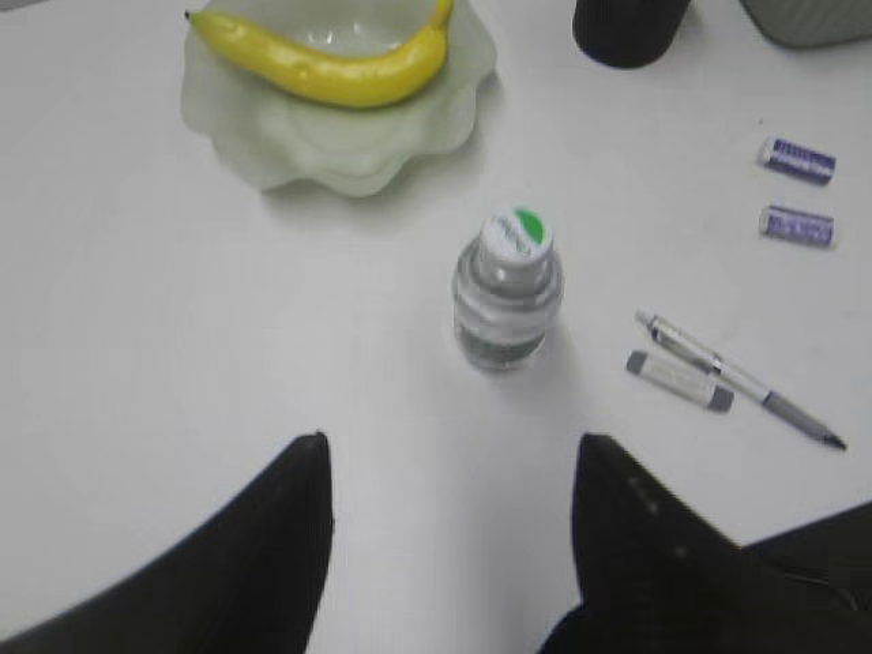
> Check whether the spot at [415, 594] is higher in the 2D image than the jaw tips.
no
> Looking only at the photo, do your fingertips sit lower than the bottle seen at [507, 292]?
yes
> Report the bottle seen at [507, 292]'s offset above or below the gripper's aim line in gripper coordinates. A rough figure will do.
down: 3 centimeters
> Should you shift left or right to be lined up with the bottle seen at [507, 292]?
right
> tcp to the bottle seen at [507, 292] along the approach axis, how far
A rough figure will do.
~20 centimeters
